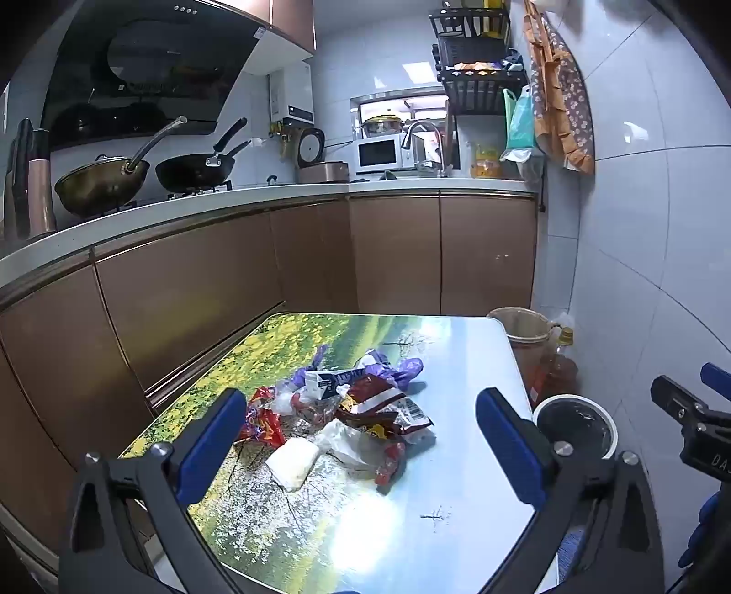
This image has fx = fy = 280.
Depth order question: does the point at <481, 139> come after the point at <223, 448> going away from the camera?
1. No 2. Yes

2

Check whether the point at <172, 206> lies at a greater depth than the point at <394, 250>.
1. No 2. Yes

1

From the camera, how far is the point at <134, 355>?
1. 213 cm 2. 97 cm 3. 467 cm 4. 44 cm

4

